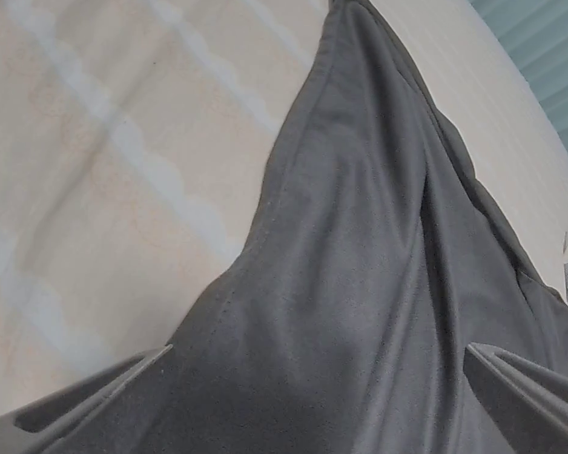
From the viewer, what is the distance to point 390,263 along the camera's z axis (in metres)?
0.186

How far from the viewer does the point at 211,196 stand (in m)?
0.153

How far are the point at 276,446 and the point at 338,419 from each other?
0.106 ft

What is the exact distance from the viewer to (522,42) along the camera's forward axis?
1.035 m

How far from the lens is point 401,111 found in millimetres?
233

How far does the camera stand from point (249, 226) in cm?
15.9

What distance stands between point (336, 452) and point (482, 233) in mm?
237

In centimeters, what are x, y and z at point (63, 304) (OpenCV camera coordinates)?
(-8.5, 3.1, 10.8)

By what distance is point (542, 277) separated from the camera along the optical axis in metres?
0.351

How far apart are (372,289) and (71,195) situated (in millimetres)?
157

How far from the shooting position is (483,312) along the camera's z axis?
0.776ft

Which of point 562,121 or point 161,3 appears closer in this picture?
point 161,3

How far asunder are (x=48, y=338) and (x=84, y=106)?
10.1 centimetres

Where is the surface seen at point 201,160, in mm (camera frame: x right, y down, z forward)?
(-42, -33, 155)

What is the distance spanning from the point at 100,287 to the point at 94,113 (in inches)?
3.14

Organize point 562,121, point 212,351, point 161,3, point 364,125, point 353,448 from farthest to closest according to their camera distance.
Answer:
1. point 562,121
2. point 364,125
3. point 161,3
4. point 353,448
5. point 212,351

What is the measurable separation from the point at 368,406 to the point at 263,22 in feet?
0.863

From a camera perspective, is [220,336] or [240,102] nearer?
[220,336]

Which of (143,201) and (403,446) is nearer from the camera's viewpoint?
(143,201)

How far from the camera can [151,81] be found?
0.152 meters

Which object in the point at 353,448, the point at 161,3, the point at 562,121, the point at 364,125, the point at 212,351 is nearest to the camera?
the point at 212,351

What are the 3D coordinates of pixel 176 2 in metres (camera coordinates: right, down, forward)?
(-0.075, -0.145, 0.174)

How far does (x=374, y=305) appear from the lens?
0.559ft
